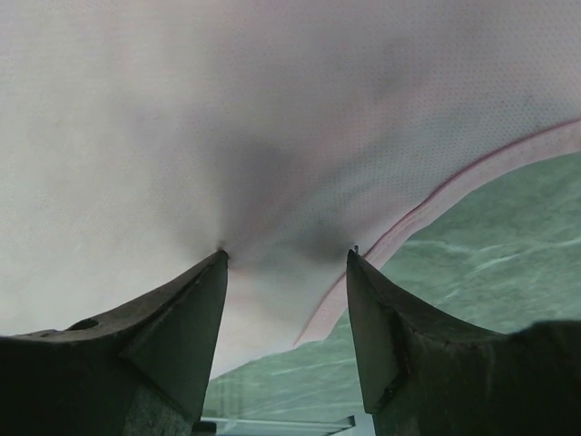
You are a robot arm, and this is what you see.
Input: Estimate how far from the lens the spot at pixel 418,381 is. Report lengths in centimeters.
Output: It's 6.1 cm away.
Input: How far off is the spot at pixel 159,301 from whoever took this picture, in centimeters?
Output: Roughly 9.2 cm from the viewpoint.
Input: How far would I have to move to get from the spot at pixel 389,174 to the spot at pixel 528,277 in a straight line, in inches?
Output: Roughly 5.2 in in a straight line.
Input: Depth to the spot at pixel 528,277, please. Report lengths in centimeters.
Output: Roughly 20.0 cm from the viewpoint.
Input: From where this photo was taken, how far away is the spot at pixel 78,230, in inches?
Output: Around 5.3 in.
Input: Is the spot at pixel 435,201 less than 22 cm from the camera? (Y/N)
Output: Y
